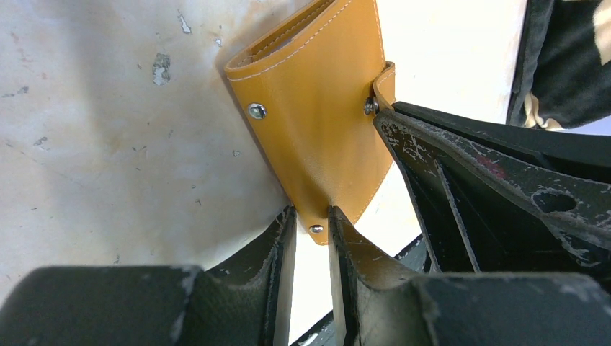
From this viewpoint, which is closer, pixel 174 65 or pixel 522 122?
pixel 174 65

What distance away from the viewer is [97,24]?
0.252 feet

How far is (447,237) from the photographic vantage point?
134 millimetres

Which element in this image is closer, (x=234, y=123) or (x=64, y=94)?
(x=64, y=94)

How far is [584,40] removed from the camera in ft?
1.150

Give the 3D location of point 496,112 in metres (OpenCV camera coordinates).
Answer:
(0.242, -0.079, 0.400)

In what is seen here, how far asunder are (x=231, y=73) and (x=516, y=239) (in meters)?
0.111

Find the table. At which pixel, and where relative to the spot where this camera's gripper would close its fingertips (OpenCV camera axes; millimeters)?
[109, 144], offset (-56, -27, -63)

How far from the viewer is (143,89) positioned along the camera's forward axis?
8.9 centimetres

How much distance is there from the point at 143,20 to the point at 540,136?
12.7cm

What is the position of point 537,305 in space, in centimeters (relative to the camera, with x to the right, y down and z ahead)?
(2.2, 1.3, 3.0)

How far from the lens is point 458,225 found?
11.9 cm

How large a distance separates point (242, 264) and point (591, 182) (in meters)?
0.095

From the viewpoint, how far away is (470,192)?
0.115m

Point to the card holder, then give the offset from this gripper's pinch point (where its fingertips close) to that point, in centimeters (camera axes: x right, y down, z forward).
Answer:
(318, 116), offset (0.3, -4.2, -2.7)

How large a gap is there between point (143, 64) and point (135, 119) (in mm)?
16

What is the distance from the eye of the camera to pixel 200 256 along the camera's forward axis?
12.1 centimetres

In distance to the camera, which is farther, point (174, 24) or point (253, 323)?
point (174, 24)

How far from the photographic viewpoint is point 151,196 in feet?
0.327
